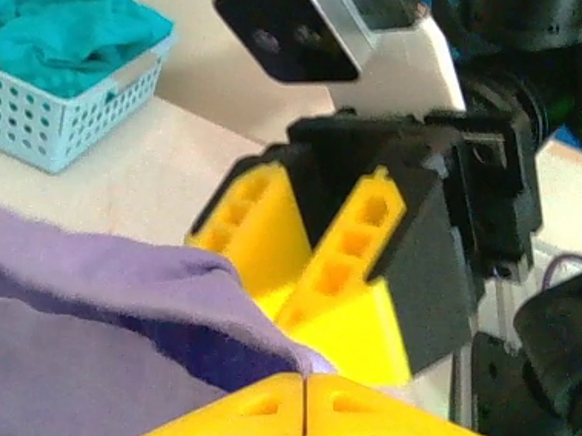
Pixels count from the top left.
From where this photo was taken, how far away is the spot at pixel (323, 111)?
71 cm
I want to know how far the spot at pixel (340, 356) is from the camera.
16 cm
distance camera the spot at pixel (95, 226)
50 cm
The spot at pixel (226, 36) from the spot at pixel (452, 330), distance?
58 cm
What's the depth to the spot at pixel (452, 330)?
17 cm
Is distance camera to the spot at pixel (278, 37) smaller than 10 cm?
no
